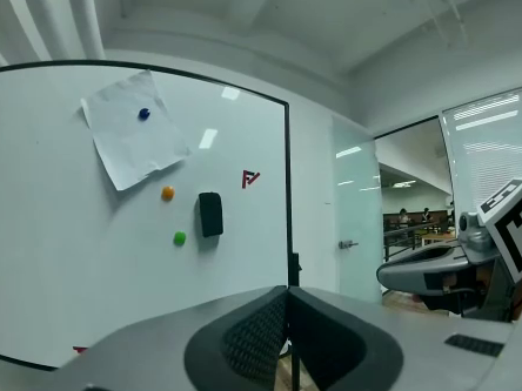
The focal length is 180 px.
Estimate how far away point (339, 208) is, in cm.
179.3
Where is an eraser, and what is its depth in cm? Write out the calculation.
Pixel: (211, 214)
Endpoints: (208, 193), (214, 235)
Size in pixels = sqrt((214 - 208)**2 + (235 - 193)**2) = 42 px
Actual size ~ 11.0 cm
Depth = focal length * actual size / size in pixels = 180 * 11.0 / 42 = 47.1 cm
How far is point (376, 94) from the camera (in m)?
2.199
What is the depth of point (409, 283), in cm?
14.9
